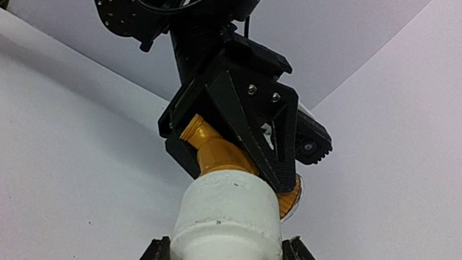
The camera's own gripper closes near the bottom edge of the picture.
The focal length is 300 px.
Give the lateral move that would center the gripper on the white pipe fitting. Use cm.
left 0.2 cm
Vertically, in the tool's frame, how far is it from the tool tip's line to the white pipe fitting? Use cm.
up 1.6 cm
